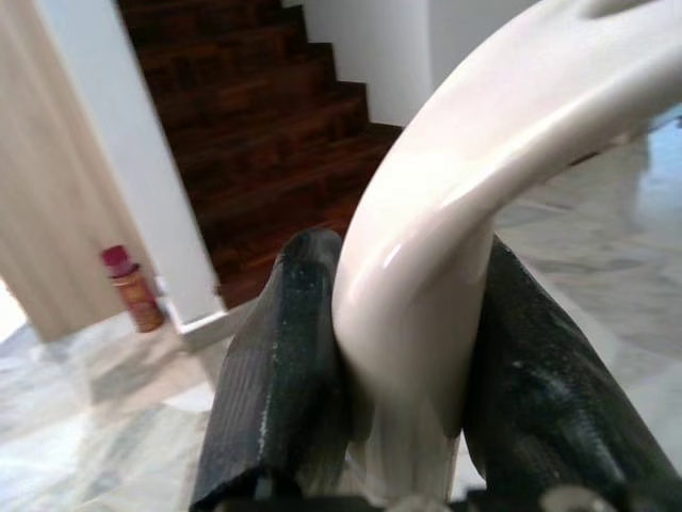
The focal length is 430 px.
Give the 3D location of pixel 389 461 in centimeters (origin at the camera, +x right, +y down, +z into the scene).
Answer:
(0.8, 3.5, 7.1)

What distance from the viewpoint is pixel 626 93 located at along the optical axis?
66 mm

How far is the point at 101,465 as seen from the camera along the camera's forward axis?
1.015 metres

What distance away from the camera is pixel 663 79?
0.211 feet

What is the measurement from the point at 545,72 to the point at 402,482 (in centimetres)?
7.2

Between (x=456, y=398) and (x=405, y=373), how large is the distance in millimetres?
13

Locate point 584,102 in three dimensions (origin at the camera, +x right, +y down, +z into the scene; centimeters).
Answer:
(3.8, -2.3, 6.7)

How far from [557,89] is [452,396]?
0.051 metres

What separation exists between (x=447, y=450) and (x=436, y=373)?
23mm

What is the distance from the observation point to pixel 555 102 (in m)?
0.068

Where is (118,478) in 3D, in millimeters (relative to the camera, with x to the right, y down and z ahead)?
(-509, 518, 980)

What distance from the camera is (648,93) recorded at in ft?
0.216

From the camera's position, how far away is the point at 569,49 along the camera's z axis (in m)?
0.067

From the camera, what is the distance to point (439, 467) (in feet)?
0.252

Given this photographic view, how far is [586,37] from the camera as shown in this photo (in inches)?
2.58

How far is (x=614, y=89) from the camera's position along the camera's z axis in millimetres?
66
